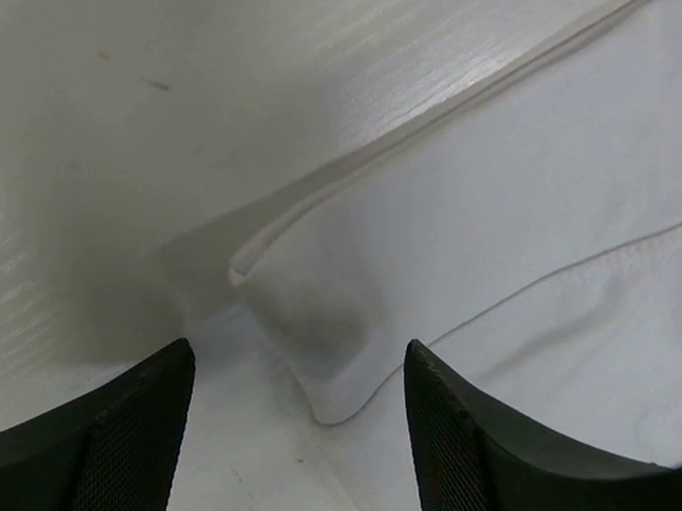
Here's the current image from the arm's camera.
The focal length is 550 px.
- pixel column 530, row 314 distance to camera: 19.6 centimetres.
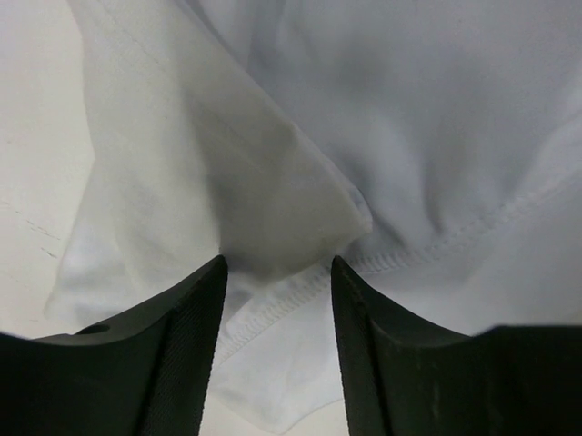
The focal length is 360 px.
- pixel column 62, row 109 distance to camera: 14.2 centimetres.
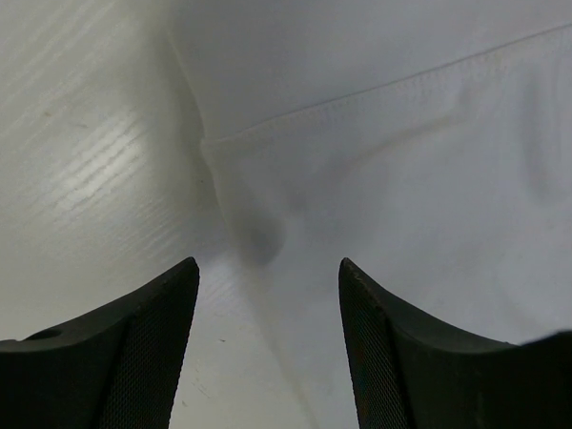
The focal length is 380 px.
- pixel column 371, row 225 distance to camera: 18.9 centimetres.
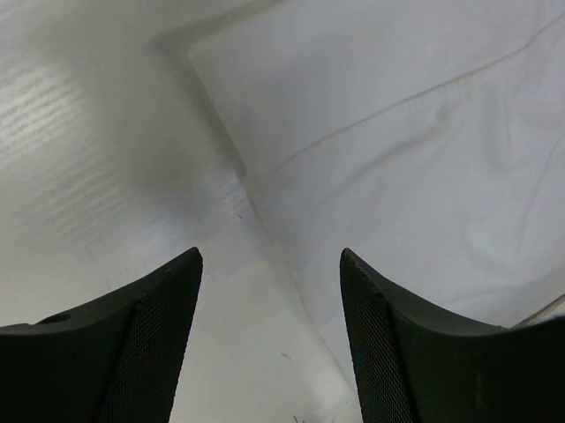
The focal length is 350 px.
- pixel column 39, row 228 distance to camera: 15.4 centimetres.
